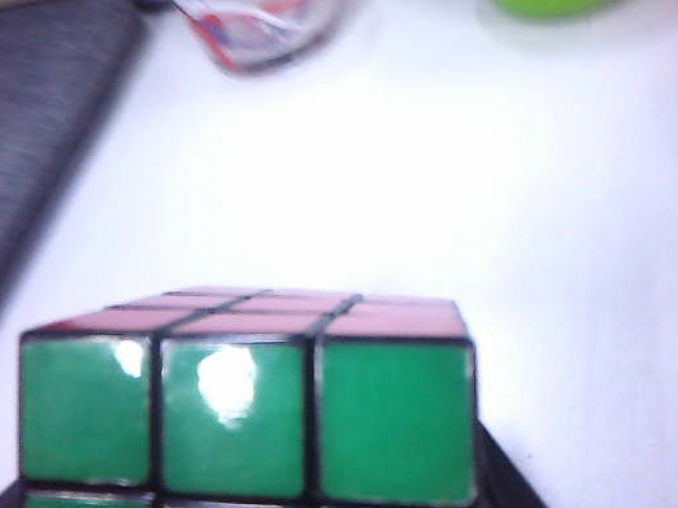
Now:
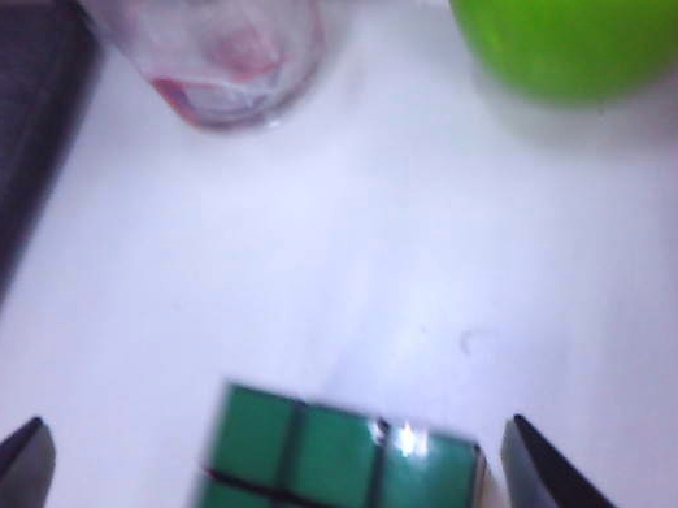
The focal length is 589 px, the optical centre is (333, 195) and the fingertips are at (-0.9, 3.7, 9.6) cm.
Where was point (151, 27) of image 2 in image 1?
out of view
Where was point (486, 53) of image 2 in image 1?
out of view
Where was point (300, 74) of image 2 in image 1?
[325, 19]
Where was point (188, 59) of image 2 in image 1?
out of view
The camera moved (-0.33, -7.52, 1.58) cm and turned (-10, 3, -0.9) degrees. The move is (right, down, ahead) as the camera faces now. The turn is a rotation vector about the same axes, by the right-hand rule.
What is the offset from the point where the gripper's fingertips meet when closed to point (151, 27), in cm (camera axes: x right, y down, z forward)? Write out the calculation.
In image 1: out of view, so can't triangulate
Depth by eye ≈ 19.5 cm
Right of the camera = (x - centre x) * depth / focal length = (151 - 333) * 19.5 / 589 = -6.0 cm
Down from the camera = (y - centre y) * depth / focal length = (27 - 195) * 19.5 / 589 = -5.6 cm
Offset = (right, down, depth) - fingertips = (-6.0, -5.6, 19.5) - (-0.9, 3.7, 9.6) = (-5.1, -9.3, 9.9) cm
Between the fingers? no
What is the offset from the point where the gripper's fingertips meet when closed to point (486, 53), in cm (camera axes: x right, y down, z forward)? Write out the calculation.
In image 1: out of view, so can't triangulate
Depth by eye ≈ 19.8 cm
Right of the camera = (x - centre x) * depth / focal length = (486 - 333) * 19.8 / 589 = 5.1 cm
Down from the camera = (y - centre y) * depth / focal length = (53 - 195) * 19.8 / 589 = -4.8 cm
Offset = (right, down, depth) - fingertips = (5.1, -4.8, 19.8) - (-0.9, 3.7, 9.6) = (6.0, -8.5, 10.2) cm
Between the fingers? no
